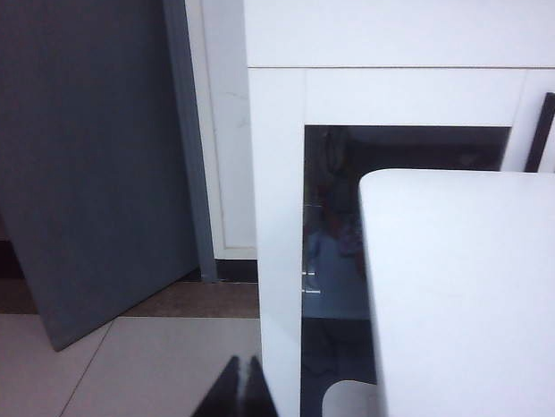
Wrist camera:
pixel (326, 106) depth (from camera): 20.1 in.
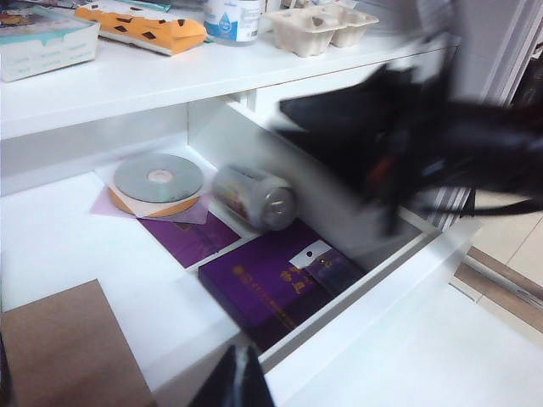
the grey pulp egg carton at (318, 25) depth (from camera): 24.4 in.
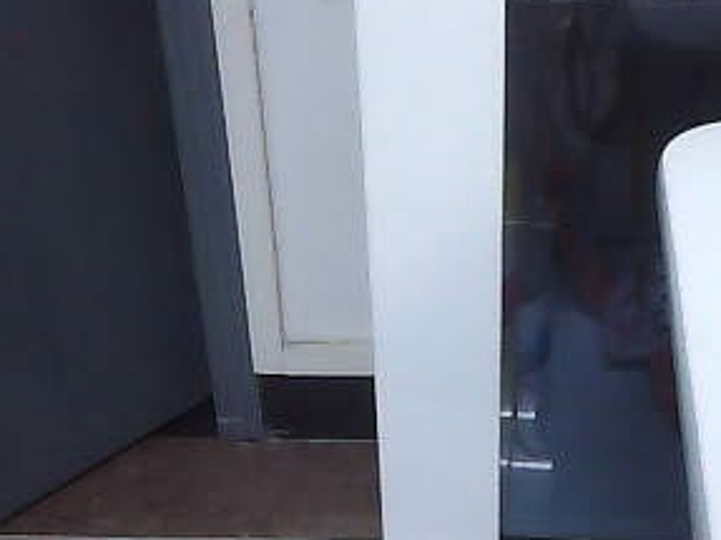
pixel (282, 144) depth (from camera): 56.2 in.
